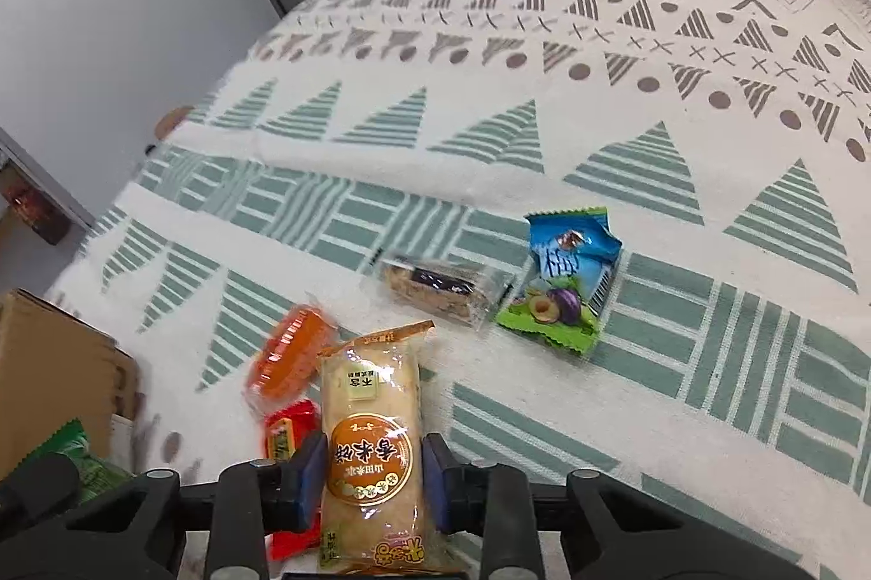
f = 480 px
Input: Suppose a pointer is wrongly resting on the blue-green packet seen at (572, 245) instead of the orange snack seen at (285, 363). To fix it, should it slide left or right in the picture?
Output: Left
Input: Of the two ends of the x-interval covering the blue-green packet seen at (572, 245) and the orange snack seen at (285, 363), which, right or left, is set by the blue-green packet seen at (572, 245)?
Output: Right
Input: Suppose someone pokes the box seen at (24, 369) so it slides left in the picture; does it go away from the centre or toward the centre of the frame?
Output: Away from the centre
